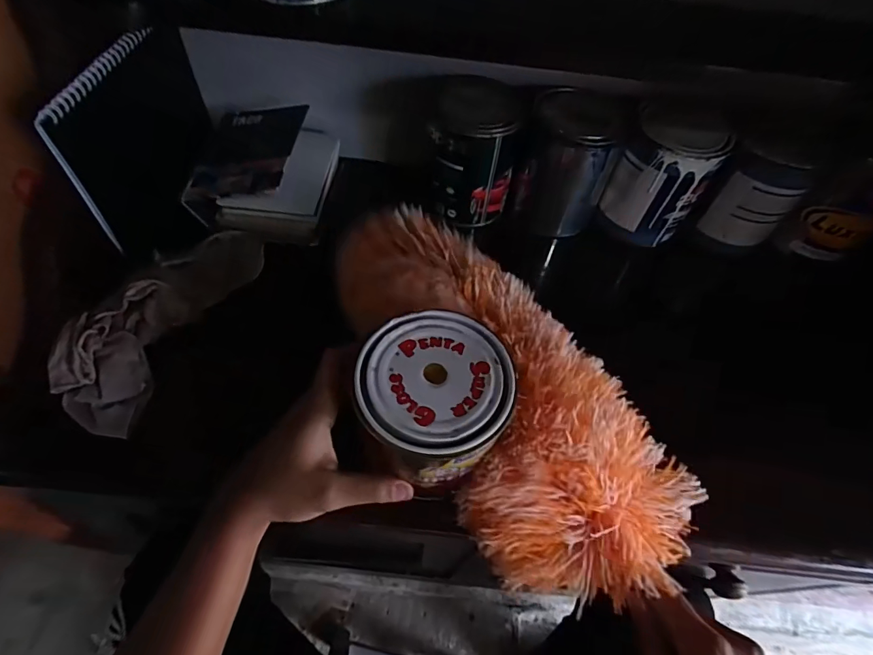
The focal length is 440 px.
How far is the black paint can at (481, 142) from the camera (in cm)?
52.8
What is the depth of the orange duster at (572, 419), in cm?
35.3
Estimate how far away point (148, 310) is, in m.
0.415
